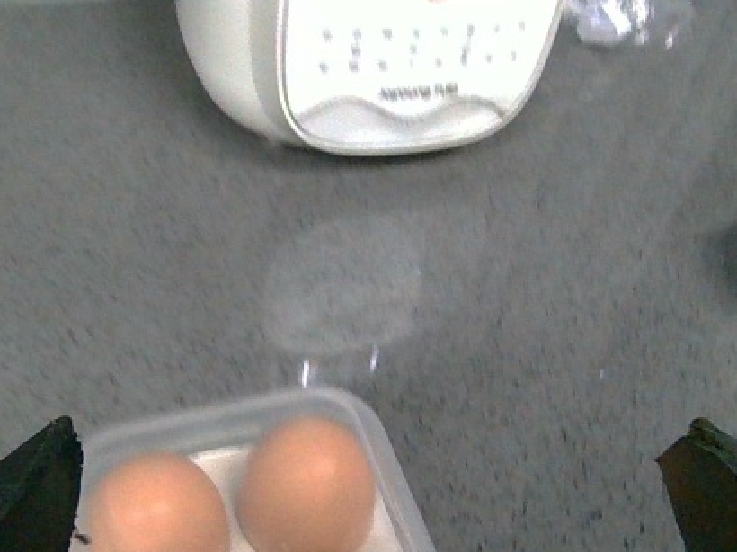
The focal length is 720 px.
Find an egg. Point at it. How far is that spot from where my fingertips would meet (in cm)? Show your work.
Where the fingertips would meet: pixel (371, 445), depth ~ 10.2 cm
Egg: pixel (155, 516), depth ~ 18.8 cm
Forward = object depth - fingertip depth = 18.8 - 10.2 = 8.6 cm
Right of the fingertips ~ -4.9 cm
Down from the fingertips ~ 3.7 cm
Total distance = sqrt(forward**2 + right**2 + down**2) = sqrt(8.6**2 + (-4.9)**2 + 3.7**2) = 10.6 cm
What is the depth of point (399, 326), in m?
0.333
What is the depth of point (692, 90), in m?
0.534
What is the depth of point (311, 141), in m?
0.384
